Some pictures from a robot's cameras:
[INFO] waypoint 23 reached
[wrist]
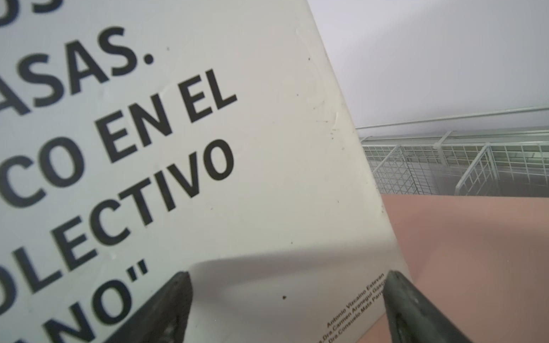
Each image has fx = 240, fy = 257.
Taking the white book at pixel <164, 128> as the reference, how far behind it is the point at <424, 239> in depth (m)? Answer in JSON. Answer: {"answer_m": 0.073}
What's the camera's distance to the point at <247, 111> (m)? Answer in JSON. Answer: {"answer_m": 0.107}
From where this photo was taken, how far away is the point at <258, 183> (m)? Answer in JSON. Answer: {"answer_m": 0.112}
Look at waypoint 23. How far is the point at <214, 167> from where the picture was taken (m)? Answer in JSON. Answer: {"answer_m": 0.106}
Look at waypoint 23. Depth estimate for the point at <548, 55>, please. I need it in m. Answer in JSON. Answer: {"answer_m": 0.201}
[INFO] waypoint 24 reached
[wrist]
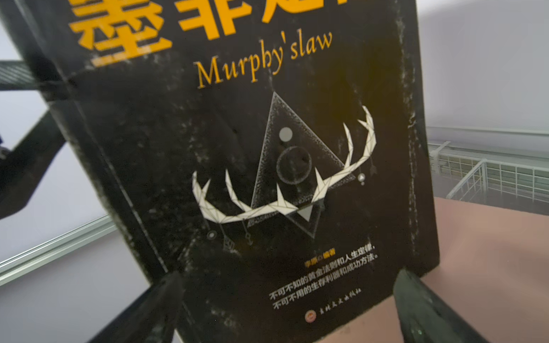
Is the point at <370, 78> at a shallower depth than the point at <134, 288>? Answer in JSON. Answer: {"answer": true}
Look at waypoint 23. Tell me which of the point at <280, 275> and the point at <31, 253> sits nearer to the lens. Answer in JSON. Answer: {"answer": "point at <31, 253>"}
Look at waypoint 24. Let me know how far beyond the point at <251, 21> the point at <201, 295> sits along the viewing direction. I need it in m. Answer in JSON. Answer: {"answer_m": 0.025}
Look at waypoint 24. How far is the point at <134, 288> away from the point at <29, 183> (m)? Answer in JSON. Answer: {"answer_m": 0.525}
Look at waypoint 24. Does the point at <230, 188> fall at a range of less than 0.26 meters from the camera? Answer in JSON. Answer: {"answer": true}
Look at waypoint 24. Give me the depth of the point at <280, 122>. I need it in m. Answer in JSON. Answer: {"answer_m": 0.107}
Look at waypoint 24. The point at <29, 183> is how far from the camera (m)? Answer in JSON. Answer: {"answer_m": 0.107}
